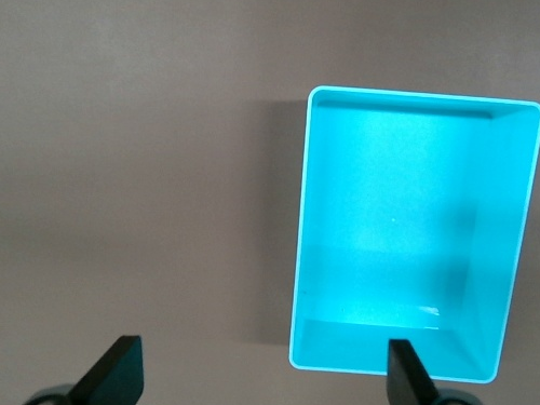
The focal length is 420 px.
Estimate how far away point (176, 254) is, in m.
0.566
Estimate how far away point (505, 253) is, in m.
0.473
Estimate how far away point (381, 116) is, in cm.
52.1
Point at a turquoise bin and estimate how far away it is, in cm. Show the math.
Pixel: (419, 178)
Edge pixels: (299, 226), (520, 243)
Apparent size = sqrt((520 - 299)**2 + (243 - 226)**2) = 222 px
Real size ~ 26.0 cm
Distance = focal length * real size / apparent size = 420 * 26.0 / 222 = 49.2 cm
